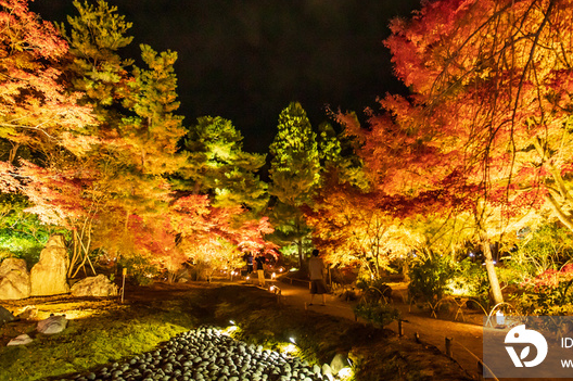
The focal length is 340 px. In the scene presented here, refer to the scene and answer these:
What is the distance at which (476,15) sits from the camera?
475 centimetres

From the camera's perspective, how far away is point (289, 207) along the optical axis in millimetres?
20677

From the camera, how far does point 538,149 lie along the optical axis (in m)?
6.31

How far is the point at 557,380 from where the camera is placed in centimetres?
430

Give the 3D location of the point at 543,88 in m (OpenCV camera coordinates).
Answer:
(4.56, -1.81, 5.70)

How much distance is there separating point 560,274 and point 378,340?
13.2 feet

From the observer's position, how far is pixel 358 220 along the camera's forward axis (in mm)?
10096

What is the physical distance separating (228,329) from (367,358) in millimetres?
5441

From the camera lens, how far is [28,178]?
35.7 feet

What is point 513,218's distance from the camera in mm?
7477

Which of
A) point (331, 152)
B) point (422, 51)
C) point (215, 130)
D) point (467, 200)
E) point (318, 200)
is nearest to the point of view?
point (467, 200)

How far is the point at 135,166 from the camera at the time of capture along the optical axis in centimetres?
1448

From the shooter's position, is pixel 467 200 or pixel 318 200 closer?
pixel 467 200

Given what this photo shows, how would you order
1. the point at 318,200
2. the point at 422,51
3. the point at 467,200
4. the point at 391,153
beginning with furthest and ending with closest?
the point at 318,200 → the point at 391,153 → the point at 422,51 → the point at 467,200

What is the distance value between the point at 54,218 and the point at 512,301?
13.6 metres

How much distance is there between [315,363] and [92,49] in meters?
14.8

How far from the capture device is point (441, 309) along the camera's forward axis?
28.2 feet

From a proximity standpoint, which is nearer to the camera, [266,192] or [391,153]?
[391,153]

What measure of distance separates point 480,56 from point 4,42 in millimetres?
12499

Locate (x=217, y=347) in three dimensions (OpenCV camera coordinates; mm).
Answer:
(-1609, 3751, 8312)

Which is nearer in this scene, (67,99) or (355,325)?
(355,325)

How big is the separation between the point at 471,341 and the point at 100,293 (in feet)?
33.7

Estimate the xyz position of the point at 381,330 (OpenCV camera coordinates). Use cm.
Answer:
(176, 257, 617)
